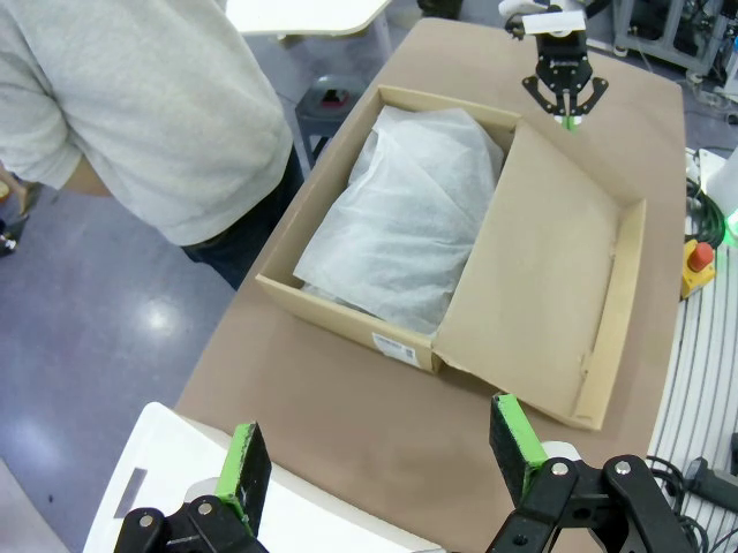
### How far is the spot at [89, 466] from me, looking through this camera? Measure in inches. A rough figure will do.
60 in.

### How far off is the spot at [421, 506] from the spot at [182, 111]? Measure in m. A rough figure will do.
0.59 m.

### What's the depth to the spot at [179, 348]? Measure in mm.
1693 mm.

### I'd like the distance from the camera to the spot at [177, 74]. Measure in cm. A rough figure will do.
47 cm.

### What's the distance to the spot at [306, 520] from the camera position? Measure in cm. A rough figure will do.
45 cm.

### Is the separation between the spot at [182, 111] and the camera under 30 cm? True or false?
False.

